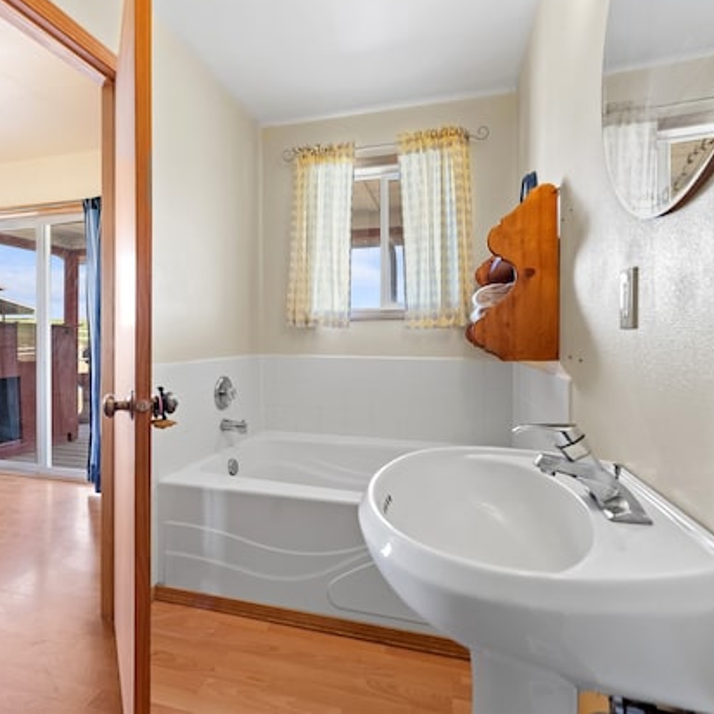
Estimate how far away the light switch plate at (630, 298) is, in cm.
90.3
